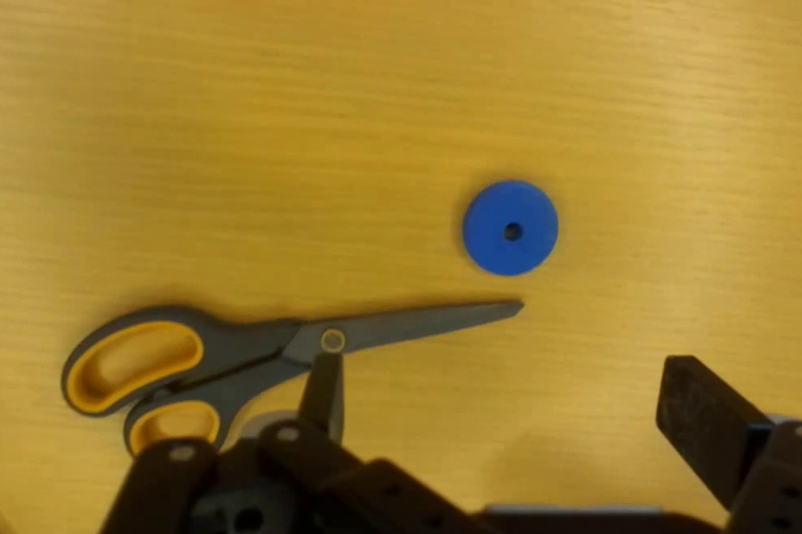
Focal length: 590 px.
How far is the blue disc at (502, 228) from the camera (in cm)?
23.6
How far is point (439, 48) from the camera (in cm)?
22.2
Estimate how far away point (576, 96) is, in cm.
22.8
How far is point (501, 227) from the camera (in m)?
0.235
